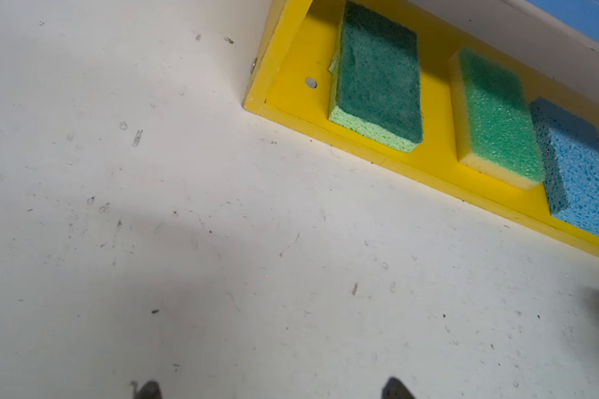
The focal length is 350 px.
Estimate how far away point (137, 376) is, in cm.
16.2
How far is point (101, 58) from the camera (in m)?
0.225
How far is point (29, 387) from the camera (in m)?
0.147
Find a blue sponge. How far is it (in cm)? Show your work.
Location: (581, 186)
Endpoints: (550, 102), (597, 236)
Size in the image = sqrt((597 - 550)^2 + (236 - 102)^2) = 142 px
Physical size ≈ 12.8 cm
Distance from the camera = focal length * physical size / size in the image = 350 * 12.8 / 142 = 31.5 cm
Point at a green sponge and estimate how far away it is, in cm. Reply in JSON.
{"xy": [375, 62], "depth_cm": 27.0}
